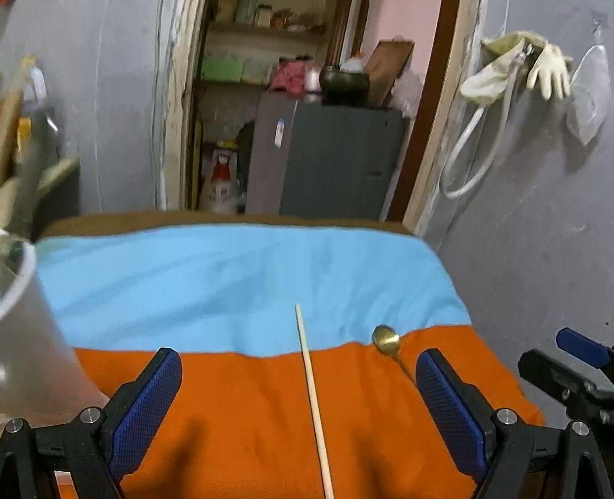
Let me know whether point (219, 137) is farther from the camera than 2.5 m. nope
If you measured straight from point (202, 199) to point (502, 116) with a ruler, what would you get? 1.522 m
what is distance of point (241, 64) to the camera 1.497 m
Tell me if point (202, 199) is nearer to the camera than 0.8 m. nope
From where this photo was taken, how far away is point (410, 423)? 0.181 m
